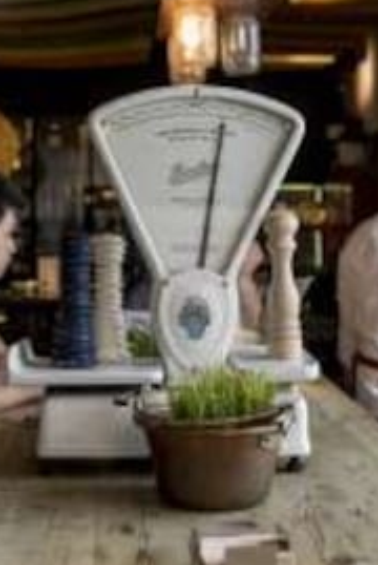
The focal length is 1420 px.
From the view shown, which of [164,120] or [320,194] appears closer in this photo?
[164,120]

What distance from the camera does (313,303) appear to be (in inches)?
389

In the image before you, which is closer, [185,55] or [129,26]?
[185,55]

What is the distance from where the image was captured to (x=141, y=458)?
2621 millimetres

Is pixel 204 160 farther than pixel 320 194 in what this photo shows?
No

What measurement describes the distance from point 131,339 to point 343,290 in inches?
47.6

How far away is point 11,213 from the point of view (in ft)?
12.2

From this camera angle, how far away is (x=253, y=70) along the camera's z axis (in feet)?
20.0

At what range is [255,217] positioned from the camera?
99.4 inches

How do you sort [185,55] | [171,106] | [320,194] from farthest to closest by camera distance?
[320,194]
[185,55]
[171,106]

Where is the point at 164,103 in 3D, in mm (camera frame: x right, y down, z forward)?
(-43, -318, 2507)

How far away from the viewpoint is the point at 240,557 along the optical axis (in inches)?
69.3

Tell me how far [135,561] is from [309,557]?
243mm

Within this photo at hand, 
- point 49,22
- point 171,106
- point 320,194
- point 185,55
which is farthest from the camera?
point 320,194

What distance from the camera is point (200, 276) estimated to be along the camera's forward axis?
8.17ft

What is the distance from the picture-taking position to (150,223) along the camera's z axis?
253 centimetres

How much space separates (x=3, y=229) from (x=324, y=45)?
361 inches

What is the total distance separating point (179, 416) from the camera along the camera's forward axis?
7.16ft

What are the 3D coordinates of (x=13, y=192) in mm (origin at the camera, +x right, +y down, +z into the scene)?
(-467, -240, 3749)

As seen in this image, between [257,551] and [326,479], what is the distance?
0.79 metres

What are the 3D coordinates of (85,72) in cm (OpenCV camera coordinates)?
(-97, -196, 1310)

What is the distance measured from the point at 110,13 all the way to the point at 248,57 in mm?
3860

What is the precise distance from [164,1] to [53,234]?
25.3ft
